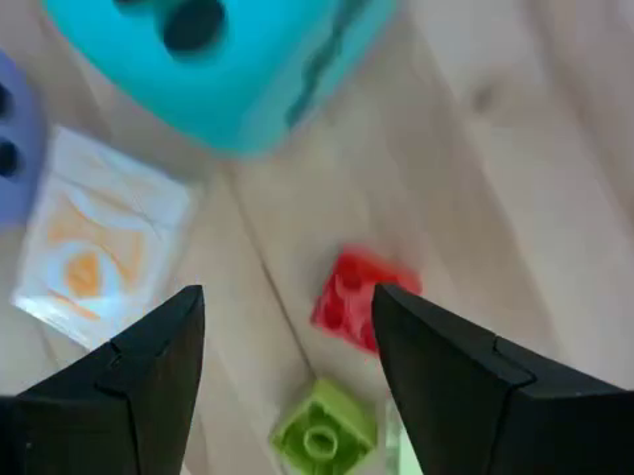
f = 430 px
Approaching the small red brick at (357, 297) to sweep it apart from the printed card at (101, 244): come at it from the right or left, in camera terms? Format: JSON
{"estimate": "left"}
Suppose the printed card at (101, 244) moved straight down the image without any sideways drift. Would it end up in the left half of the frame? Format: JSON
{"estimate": "yes"}
